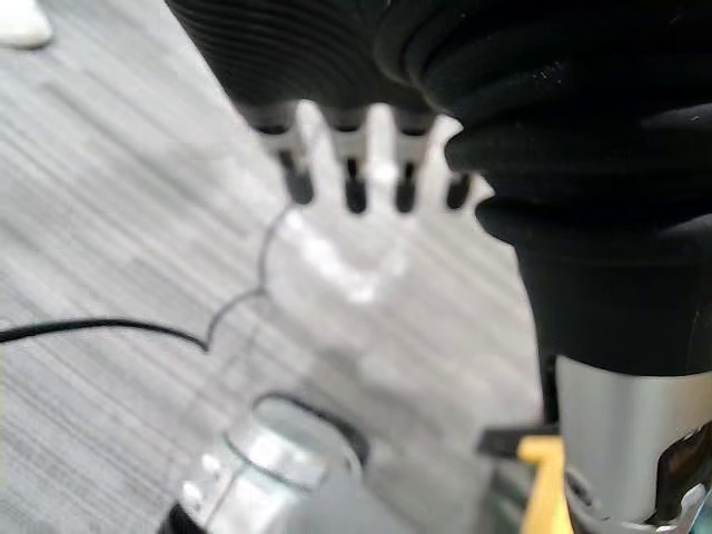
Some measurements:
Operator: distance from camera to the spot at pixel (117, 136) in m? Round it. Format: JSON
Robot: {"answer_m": 0.55}
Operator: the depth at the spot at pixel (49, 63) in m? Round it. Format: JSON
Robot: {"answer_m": 0.55}
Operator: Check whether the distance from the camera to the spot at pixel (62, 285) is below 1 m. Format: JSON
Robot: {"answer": true}
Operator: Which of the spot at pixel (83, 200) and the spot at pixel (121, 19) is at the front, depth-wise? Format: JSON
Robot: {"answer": "spot at pixel (83, 200)"}
